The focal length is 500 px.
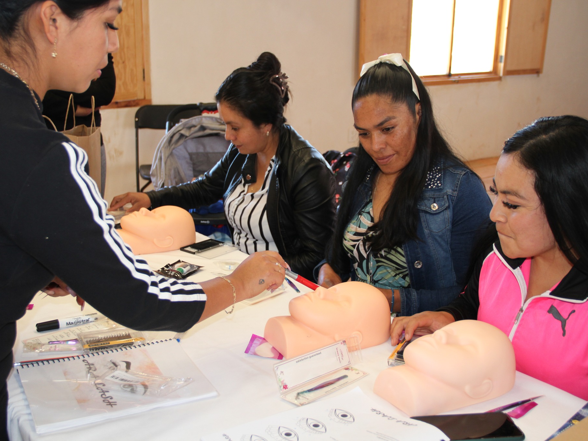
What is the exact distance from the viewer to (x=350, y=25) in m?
5.64

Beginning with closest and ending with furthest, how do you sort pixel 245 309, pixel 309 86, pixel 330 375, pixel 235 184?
pixel 330 375 → pixel 245 309 → pixel 235 184 → pixel 309 86

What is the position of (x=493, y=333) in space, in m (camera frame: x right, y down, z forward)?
(0.45, 0.25, 1.12)

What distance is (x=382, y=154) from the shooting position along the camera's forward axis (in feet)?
6.21

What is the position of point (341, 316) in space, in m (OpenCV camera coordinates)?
(0.12, 0.25, 1.30)

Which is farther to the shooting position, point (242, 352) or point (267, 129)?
point (267, 129)

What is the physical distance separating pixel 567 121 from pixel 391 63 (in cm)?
78

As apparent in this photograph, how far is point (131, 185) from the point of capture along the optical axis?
460 centimetres

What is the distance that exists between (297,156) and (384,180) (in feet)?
1.69

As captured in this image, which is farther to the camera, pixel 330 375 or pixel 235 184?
pixel 235 184

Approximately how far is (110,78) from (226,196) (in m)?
1.27

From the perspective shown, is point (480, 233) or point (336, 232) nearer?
point (480, 233)

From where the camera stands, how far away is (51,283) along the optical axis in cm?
131

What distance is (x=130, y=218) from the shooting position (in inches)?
82.5

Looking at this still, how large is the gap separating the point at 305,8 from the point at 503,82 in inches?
148

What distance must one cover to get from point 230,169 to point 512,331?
180cm

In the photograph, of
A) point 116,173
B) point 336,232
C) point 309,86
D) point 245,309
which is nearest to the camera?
point 245,309

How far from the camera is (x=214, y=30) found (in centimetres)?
462

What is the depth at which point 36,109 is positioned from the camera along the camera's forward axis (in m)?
0.93

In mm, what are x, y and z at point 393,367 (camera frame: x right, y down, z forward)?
(226, 335, 1147)

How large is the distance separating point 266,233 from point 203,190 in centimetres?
65

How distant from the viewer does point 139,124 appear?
167 inches

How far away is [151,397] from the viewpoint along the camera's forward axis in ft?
3.57
